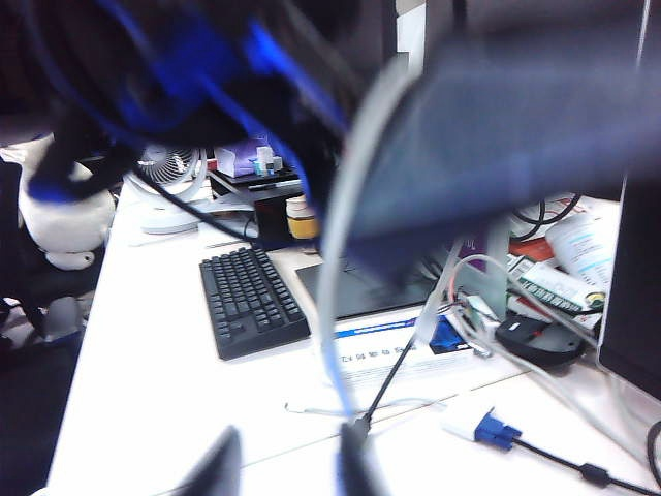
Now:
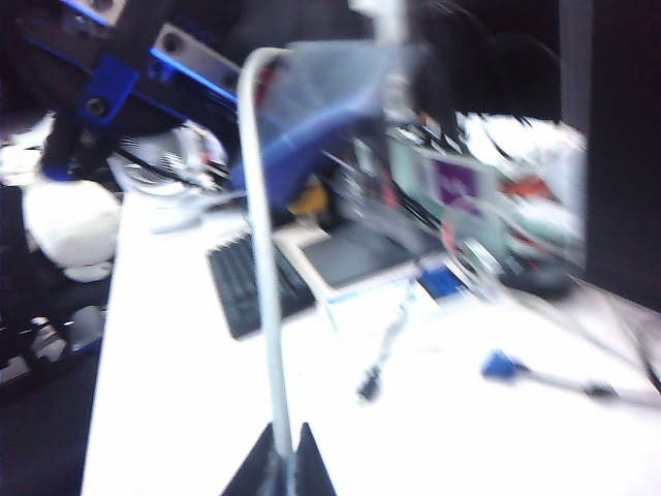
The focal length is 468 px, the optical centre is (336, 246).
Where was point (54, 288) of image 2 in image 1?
[33, 272]
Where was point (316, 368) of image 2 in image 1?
[303, 405]
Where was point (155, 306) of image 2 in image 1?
[140, 311]
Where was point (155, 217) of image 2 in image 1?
[152, 217]
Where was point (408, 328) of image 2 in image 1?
[402, 376]
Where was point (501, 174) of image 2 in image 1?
[512, 234]
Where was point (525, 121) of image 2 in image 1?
hidden
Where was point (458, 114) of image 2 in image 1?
hidden
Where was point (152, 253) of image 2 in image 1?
[143, 254]
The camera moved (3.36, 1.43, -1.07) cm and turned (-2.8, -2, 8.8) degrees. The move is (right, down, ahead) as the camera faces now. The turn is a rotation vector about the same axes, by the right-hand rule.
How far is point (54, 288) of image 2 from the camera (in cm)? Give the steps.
Same point in image 1: (33, 272)
Lens distortion: small
With the camera's turn undone = (33, 272) rotated by (2.8, 2, -8.8) degrees = (62, 293)
Parallax in x = 62 − 54 = 8 px, too small to triangulate
Estimated depth ≈ 172.4 cm
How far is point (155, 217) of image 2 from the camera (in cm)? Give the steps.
Same point in image 1: (152, 217)
Lens distortion: small
With the camera's turn undone = (152, 217) rotated by (2.8, 2, -8.8) degrees = (166, 222)
Parallax in x = 166 − 155 = 11 px
Pixels from centre = 166 − 336 = -170 px
Depth = (focal length × move right − pixels from centre × move ahead) / parallax = (468 × 3.36 − (-170) × (-1.07)) / 11 = (1572.48 − 181.9) / 11 = 1390.58 / 11 = 126.4 cm
